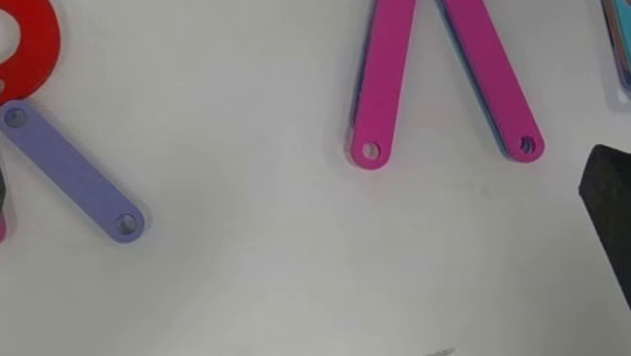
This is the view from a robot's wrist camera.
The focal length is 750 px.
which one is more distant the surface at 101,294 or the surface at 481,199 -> the surface at 481,199
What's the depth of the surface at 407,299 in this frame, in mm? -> It's about 378mm away.
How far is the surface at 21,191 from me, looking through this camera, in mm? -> 339mm.
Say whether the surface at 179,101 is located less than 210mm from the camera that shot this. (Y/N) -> N
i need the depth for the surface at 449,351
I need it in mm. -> Looks like 379mm.
